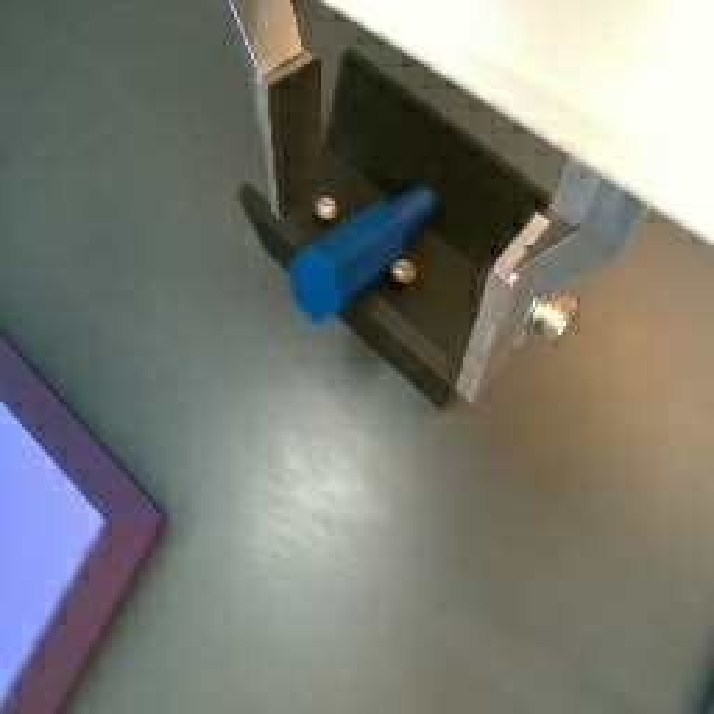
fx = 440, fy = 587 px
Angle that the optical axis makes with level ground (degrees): 75
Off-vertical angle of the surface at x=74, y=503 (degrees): 89
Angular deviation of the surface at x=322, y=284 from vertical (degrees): 43
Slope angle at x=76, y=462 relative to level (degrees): 90
